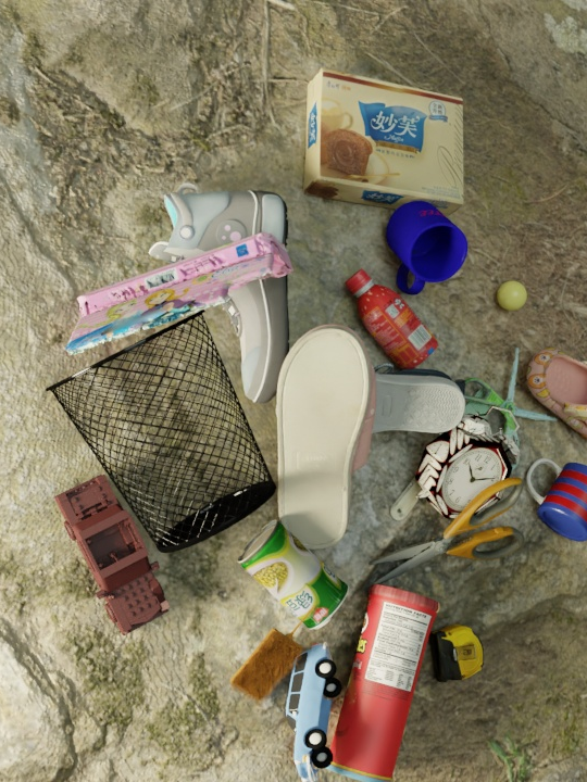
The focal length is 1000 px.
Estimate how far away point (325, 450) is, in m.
1.132
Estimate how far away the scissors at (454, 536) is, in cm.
123.3
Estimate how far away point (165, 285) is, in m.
1.027
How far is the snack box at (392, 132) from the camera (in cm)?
129.9
